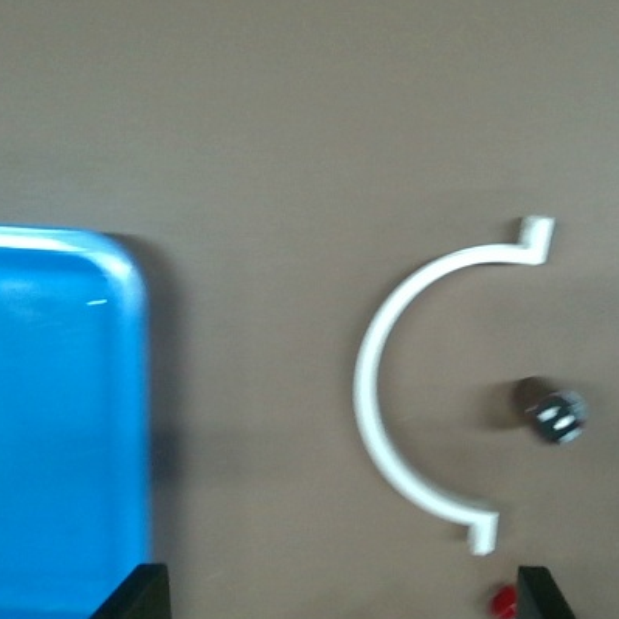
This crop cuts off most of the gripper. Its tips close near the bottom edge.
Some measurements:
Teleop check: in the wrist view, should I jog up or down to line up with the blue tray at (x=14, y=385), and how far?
1.5 inches up
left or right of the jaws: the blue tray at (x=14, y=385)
left
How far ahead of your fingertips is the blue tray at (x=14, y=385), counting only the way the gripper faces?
7.8 inches
